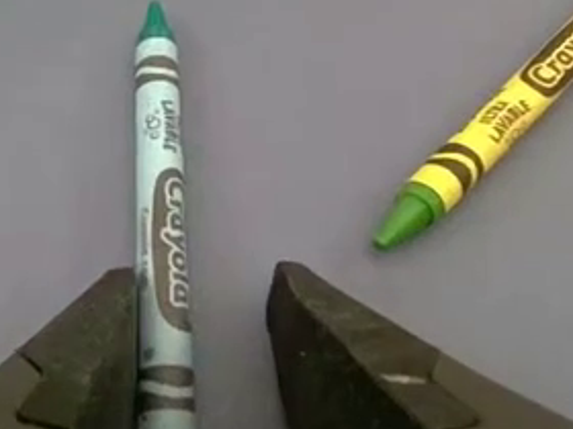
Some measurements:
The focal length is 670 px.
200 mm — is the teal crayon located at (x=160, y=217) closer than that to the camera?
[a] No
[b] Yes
[b]
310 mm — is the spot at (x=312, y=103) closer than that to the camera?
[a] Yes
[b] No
[a]
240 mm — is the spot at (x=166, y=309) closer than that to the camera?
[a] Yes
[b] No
[a]
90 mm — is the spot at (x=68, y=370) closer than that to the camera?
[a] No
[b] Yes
[b]
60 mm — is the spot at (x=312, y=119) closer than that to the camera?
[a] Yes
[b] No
[b]
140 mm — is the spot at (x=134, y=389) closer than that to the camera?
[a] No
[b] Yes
[b]
